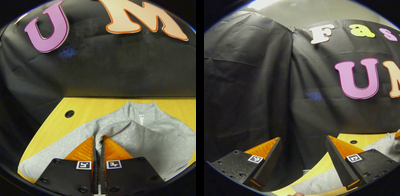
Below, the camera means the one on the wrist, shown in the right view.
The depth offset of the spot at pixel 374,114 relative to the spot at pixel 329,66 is -6.3 inches.
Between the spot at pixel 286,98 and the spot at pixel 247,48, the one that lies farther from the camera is the spot at pixel 286,98.
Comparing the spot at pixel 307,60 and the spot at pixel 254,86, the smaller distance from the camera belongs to the spot at pixel 254,86.
